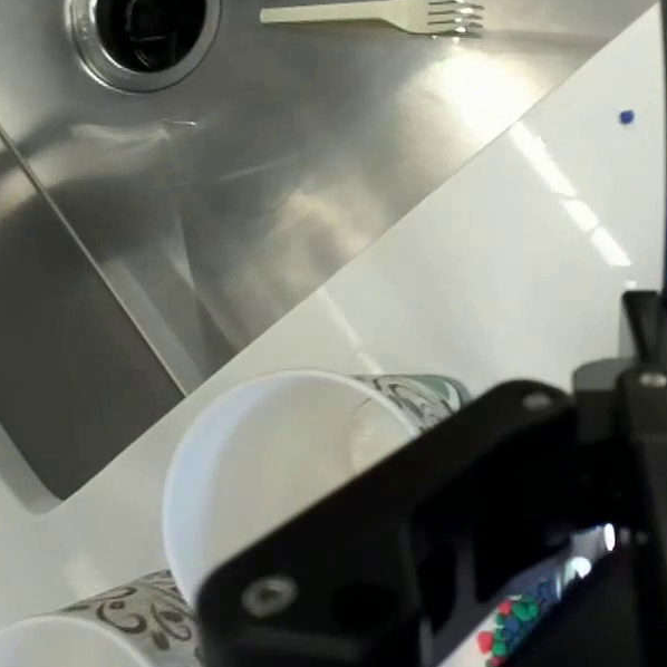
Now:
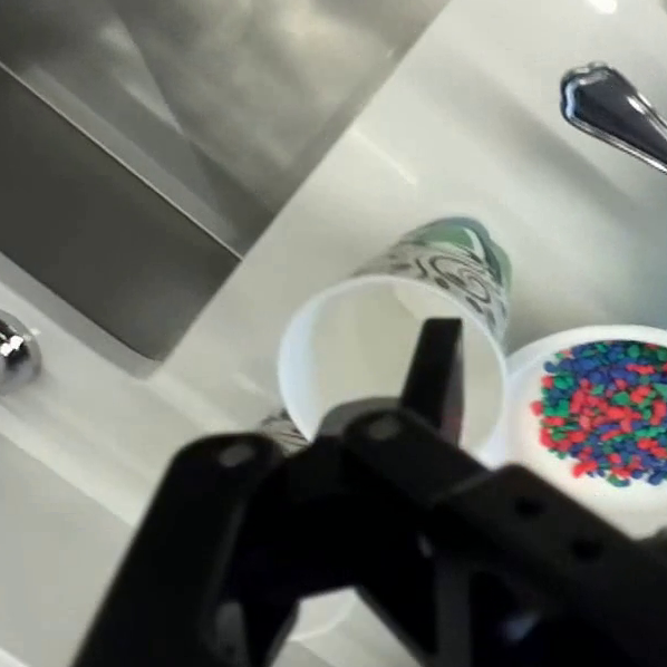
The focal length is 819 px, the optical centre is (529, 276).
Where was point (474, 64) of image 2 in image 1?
[495, 213]
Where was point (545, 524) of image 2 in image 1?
on the gripper
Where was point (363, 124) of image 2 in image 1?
[364, 258]
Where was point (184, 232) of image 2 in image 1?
[159, 391]
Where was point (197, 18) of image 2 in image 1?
[243, 179]
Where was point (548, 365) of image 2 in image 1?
hidden
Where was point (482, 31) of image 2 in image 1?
[510, 181]
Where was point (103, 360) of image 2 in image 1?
[2, 484]
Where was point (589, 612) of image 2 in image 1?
on the gripper
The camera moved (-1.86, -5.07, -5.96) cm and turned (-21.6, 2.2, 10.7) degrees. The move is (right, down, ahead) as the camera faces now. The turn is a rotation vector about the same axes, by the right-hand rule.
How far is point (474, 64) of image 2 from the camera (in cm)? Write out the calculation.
In image 1: (495, 213)
Lens distortion: small
Corrected for the turn = (495, 213) rotated by (21.6, -2.2, -10.7) degrees = (414, -110)
Disparity in y = -110 − 64 = -174 px
Pixels from centre = -110 − 276 = -386 px
Depth = (focal length × move down − pixels from centre × move ahead) / disparity = (819 × (-5.07) − (-386) × (-5.96)) / (-174) = (-4152.33 − 2300.56) / (-174) = -6452.89 / (-174) = 37.1 cm
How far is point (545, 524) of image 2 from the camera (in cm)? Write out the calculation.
In image 1: it moves with the camera, so can't triangulate
Depth ≈ 8.8 cm
